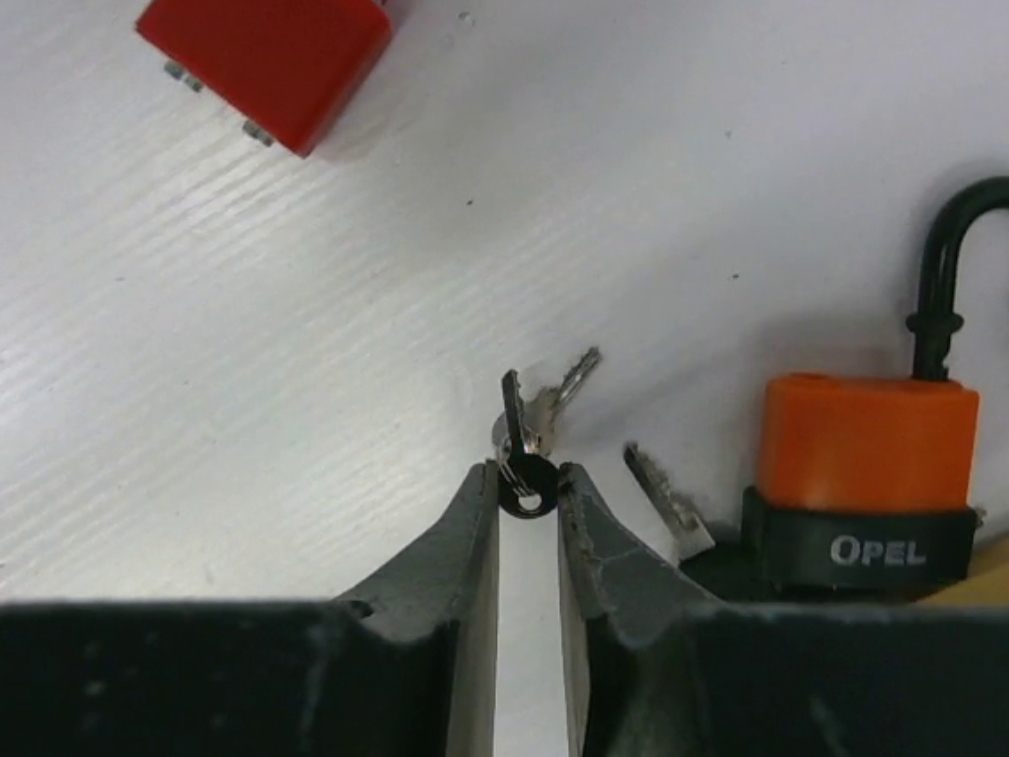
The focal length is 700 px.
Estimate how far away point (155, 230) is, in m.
0.149
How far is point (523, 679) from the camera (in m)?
0.178
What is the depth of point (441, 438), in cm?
16.1
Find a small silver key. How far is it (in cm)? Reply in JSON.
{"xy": [675, 507], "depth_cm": 16.2}
